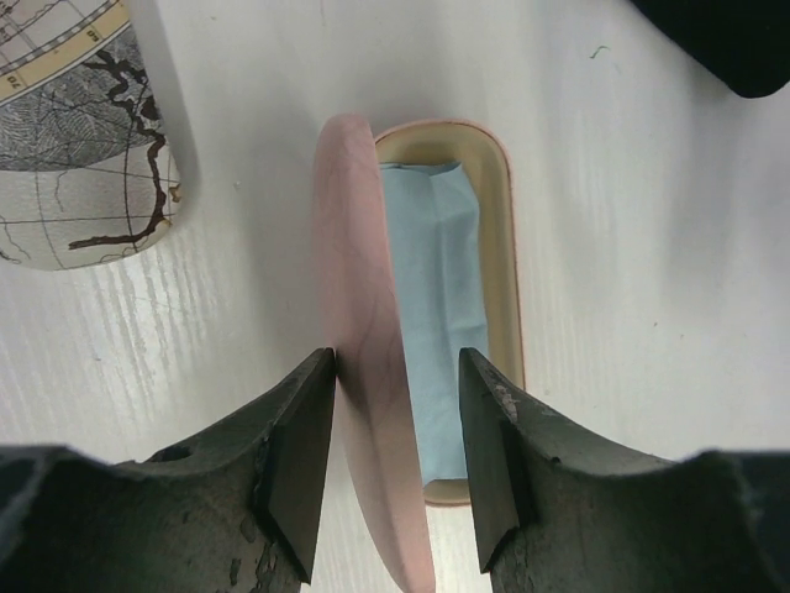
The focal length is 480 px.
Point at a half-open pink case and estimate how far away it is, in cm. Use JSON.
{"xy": [349, 215], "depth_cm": 12.8}
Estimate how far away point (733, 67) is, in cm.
22.1
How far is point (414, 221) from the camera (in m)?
0.192
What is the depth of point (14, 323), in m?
0.164
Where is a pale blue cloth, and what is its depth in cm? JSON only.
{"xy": [432, 203], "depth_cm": 19.2}
